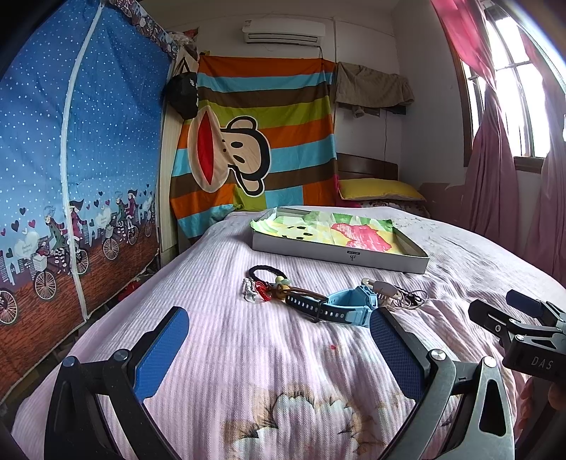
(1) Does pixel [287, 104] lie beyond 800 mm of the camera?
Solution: Yes.
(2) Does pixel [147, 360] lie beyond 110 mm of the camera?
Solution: No.
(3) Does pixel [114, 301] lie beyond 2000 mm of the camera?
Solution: No.
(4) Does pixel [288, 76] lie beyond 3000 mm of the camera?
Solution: No.
